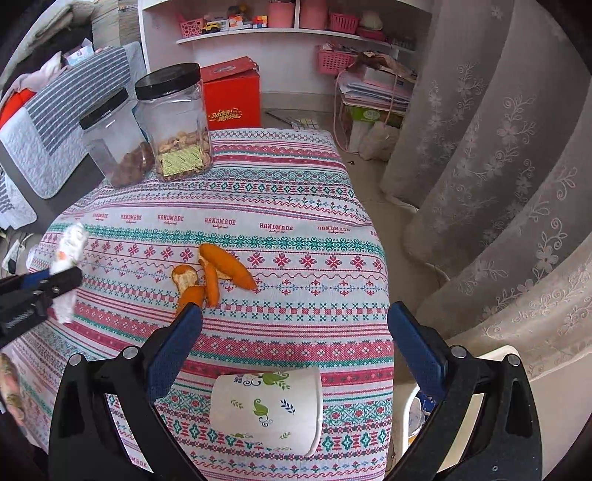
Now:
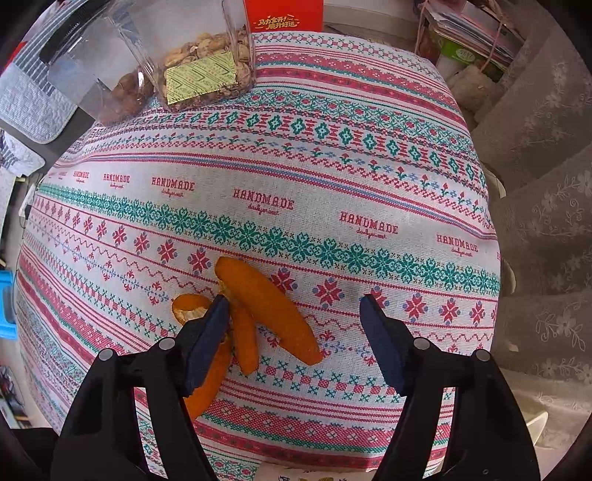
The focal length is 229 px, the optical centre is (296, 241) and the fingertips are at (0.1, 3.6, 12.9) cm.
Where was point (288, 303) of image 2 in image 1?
[236, 263]
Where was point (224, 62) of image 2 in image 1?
[195, 152]
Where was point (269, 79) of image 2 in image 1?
[220, 162]
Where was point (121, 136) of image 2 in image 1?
[131, 193]
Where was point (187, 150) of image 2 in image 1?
[179, 200]
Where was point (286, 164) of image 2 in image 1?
[230, 203]
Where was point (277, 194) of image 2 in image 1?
[227, 218]
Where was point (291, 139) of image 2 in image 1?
[232, 192]
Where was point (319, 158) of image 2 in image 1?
[246, 198]
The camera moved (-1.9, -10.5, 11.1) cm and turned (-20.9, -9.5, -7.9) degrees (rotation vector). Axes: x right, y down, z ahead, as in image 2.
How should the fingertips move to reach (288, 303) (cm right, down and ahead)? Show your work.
Match in image 1: (236, 263)
Lens distortion: small
Without the rotation = (236, 263) rotated by (20.9, 9.5, 7.9) degrees = (277, 172)
Parallax in y = 172 - 303 = -131 px
Pixels from centre = 172 - 241 = -69 px
Depth = (focal length · move down - pixels from centre · move ahead) / parallax = (229 · (-10.5) - (-69) · 11.1) / (-131) = (-2404.5 - (-765.9)) / (-131) = -1638.6 / (-131) = 12.5 cm
Right of the camera = (x - centre x) · depth / focal length = (288 - 296) · 12.5 / 229 = -0.4 cm
Down from the camera = (y - centre y) · depth / focal length = (303 - 241) · 12.5 / 229 = 3.4 cm
Offset = (right, down, depth) - fingertips = (-0.4, 3.4, 12.5) - (0.1, 3.6, 12.9) = (-0.5, -0.2, -0.4) cm
Is that point where the fingertips would close? yes
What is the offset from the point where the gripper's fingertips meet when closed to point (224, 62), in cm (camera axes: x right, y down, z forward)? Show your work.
Match in image 1: (195, 152)
Lens distortion: too large to triangulate
Depth by eye ≈ 14.1 cm
Right of the camera ≈ -6.0 cm
Down from the camera ≈ -15.1 cm
Offset = (right, down, depth) - fingertips = (-6.0, -15.1, 14.1) - (0.1, 3.6, 12.9) = (-6.1, -18.7, 1.2) cm
Is that point where the fingertips would close? no
